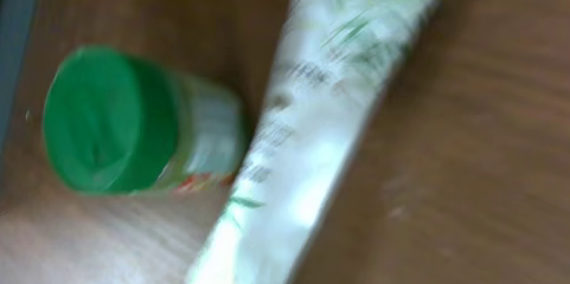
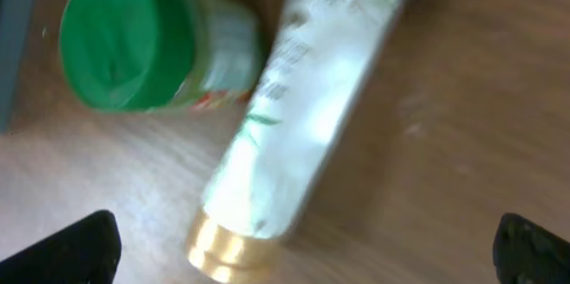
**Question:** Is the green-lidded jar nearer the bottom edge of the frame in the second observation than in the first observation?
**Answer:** no

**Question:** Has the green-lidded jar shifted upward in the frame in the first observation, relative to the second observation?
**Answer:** no

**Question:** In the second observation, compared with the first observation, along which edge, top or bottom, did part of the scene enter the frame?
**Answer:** bottom

